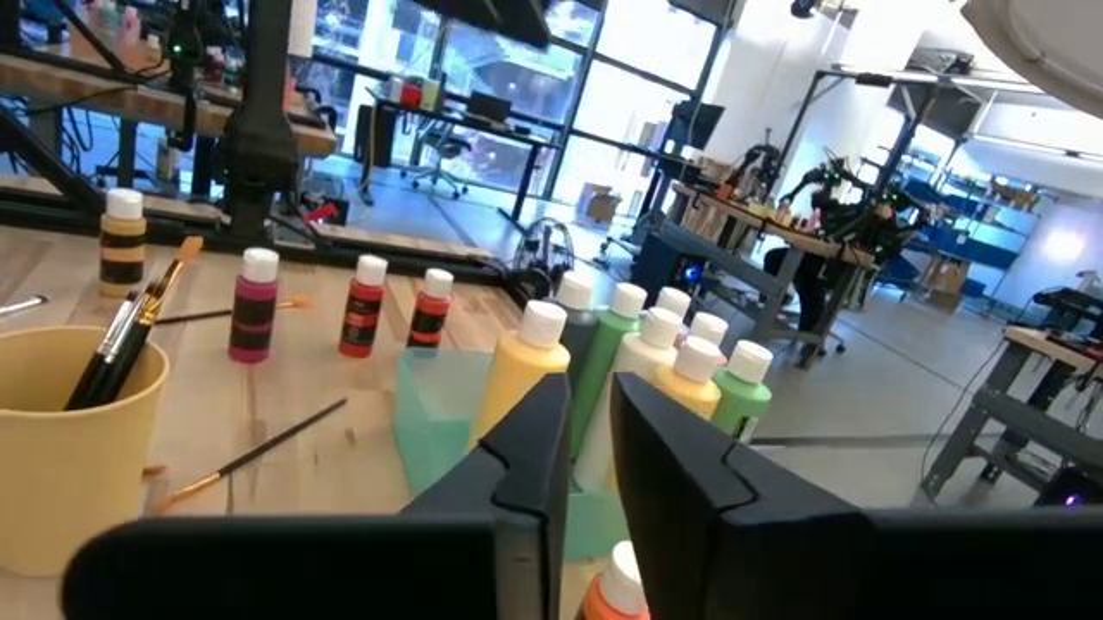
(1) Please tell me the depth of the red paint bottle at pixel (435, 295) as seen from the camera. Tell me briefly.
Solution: Approximately 554 millimeters.
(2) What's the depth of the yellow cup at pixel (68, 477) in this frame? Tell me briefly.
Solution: Approximately 259 millimeters.
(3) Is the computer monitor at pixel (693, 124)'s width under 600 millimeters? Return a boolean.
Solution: True
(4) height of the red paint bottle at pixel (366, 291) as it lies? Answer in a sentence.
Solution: I'd say 97 millimeters.
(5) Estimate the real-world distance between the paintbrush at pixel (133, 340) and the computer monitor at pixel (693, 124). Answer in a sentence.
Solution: I'd say 4040 millimeters.
